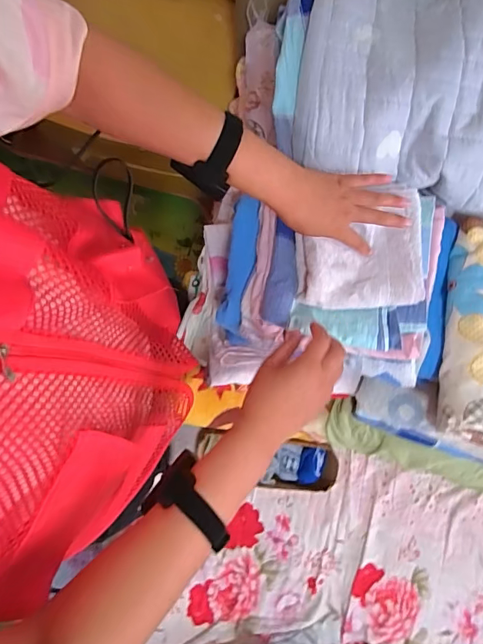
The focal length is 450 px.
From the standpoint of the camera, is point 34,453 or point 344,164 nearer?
point 34,453

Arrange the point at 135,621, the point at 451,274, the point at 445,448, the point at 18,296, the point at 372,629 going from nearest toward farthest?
the point at 18,296 < the point at 135,621 < the point at 451,274 < the point at 445,448 < the point at 372,629

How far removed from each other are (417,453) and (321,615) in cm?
38.1

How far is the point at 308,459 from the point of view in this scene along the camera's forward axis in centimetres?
90.4

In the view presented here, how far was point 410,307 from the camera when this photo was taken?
1.911 ft

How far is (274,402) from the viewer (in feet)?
1.530

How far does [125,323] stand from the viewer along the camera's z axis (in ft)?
1.555

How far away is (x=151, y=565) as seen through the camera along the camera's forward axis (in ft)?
1.317

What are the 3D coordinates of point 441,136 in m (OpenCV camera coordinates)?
(0.268, -0.248, 0.553)

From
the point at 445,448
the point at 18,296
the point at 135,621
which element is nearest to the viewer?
the point at 18,296

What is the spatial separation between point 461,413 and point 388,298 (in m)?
0.177

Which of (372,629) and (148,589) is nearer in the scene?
(148,589)

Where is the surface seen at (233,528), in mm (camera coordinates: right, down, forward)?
(-7, 407, 948)

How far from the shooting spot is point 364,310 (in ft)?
1.947

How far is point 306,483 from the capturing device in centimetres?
90.0

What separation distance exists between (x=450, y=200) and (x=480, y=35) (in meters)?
0.215

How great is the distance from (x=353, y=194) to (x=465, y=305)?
23.6 cm

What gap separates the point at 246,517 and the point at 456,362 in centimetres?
56.3

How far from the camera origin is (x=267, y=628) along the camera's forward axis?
0.922m

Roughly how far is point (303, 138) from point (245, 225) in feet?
0.491

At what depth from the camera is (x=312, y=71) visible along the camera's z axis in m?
0.568

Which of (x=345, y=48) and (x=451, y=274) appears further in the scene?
(x=451, y=274)

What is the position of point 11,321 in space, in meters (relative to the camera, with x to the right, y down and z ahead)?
(-0.146, -0.003, 0.314)
